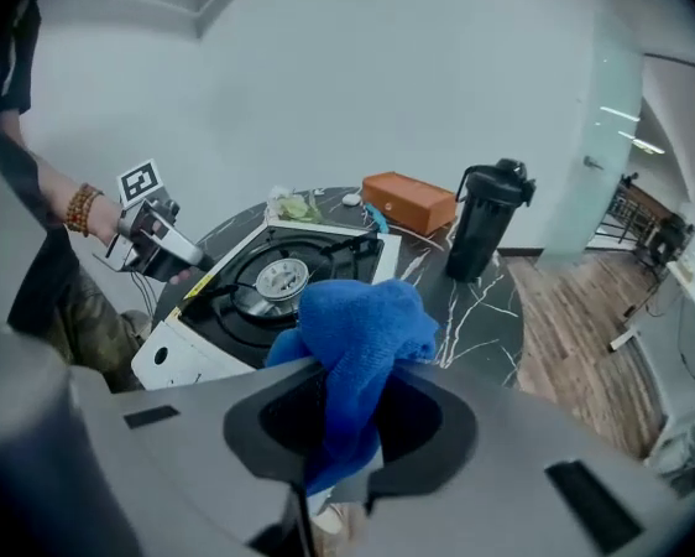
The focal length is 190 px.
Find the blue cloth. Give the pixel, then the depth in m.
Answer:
(356, 318), 0.084 m

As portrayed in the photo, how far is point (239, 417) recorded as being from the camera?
0.162 feet

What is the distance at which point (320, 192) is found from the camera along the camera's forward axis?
2.131 feet

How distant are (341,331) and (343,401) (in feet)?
0.113

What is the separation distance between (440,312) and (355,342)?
23.8 centimetres

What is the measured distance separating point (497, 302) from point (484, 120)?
1103 millimetres

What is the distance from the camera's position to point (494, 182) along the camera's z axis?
183 mm

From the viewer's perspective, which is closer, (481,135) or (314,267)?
(314,267)

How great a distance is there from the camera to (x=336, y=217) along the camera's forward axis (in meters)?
0.506

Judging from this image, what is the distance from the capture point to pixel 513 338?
0.223m

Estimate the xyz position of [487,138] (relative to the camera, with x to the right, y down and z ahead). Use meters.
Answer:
(0.802, -0.798, 0.739)

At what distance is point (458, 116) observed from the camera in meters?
0.687

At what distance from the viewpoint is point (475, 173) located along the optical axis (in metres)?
0.205

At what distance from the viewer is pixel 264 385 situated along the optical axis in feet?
0.226

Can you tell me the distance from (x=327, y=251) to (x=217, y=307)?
154 millimetres

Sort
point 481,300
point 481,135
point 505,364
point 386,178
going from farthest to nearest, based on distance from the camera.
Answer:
point 481,135 → point 386,178 → point 481,300 → point 505,364

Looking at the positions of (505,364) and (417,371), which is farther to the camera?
(505,364)

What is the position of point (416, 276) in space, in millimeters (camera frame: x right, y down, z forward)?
(126, -3, 329)
